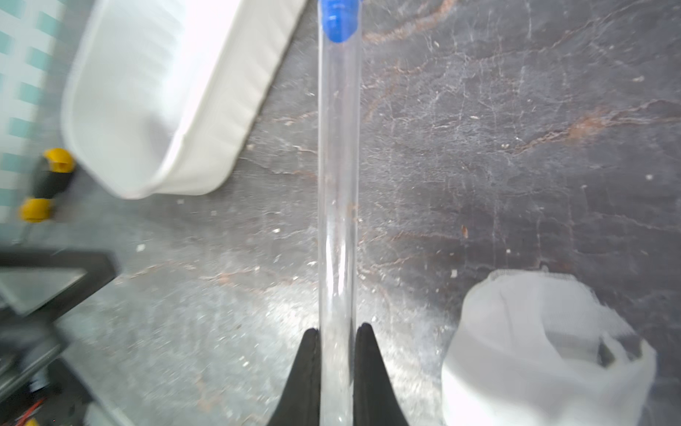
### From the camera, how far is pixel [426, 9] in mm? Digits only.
177

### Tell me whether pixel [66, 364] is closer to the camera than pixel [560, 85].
No.

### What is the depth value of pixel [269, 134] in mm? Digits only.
215

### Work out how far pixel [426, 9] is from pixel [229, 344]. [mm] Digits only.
292

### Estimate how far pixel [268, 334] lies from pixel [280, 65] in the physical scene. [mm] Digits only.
215

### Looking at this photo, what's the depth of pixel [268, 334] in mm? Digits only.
200

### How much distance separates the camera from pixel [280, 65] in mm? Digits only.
216

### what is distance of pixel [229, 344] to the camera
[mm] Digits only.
212

